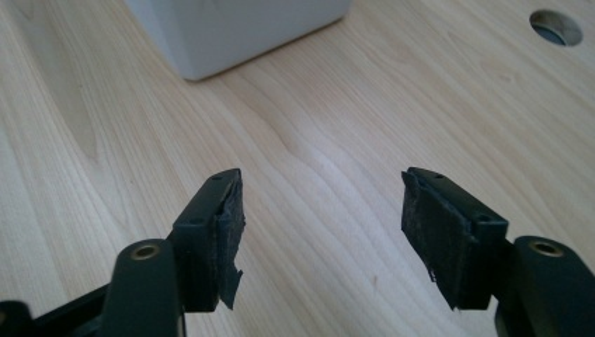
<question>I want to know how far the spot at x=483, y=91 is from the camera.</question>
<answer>approximately 244 millimetres</answer>
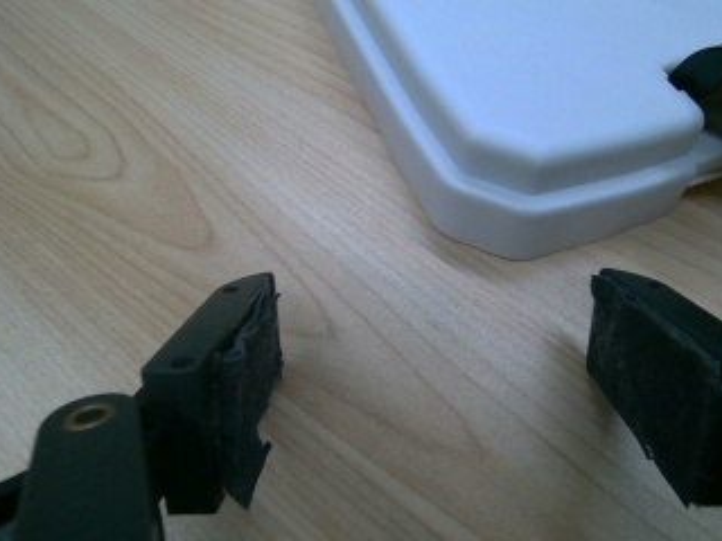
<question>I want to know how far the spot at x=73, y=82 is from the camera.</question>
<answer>approximately 157 millimetres</answer>
